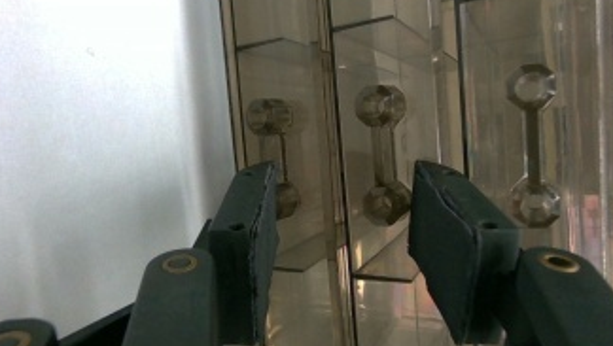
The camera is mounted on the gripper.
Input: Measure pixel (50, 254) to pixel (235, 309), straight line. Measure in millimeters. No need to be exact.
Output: 43
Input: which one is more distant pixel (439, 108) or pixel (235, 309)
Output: pixel (439, 108)
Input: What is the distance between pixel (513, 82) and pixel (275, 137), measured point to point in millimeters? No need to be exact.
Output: 66
